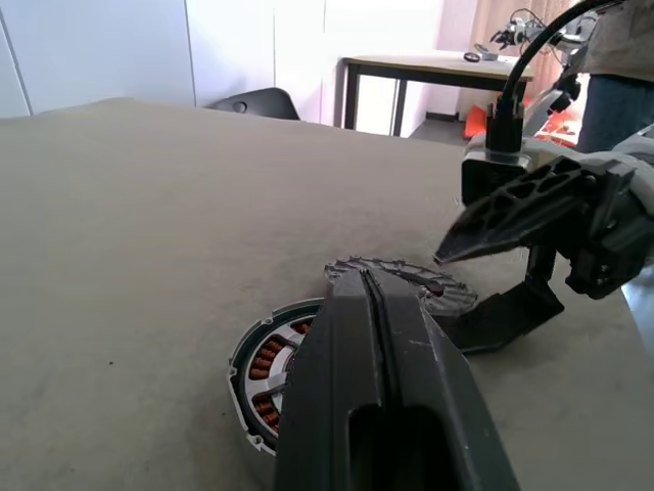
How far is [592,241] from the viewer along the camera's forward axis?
18.4 centimetres

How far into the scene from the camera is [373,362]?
2.49 inches

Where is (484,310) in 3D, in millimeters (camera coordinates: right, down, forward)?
(89, 35, 227)

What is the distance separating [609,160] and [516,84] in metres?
0.07

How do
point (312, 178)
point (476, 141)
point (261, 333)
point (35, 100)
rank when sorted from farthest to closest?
1. point (35, 100)
2. point (312, 178)
3. point (476, 141)
4. point (261, 333)

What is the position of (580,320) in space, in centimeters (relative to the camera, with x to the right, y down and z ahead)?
(16.2, 4.6, 25.4)

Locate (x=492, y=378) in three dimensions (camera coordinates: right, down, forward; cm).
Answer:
(8.5, 6.7, 20.6)

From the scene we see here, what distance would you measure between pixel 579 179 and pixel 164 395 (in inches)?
8.40

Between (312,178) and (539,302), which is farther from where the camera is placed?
(312,178)

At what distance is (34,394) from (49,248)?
0.468ft

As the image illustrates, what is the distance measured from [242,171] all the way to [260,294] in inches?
9.37

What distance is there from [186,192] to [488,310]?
0.30 m

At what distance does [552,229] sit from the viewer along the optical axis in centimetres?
18.5

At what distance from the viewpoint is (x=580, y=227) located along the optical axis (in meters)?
0.18

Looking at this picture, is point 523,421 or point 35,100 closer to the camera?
point 523,421

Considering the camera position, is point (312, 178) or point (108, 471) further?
point (312, 178)

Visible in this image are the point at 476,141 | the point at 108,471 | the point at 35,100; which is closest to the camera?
the point at 108,471

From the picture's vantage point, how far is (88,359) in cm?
20.2

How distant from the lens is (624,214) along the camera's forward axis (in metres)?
0.18

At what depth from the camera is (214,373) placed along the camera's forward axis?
199 mm

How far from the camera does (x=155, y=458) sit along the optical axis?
6.27 inches

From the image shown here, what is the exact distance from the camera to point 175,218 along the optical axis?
344mm

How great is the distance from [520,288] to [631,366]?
72 mm
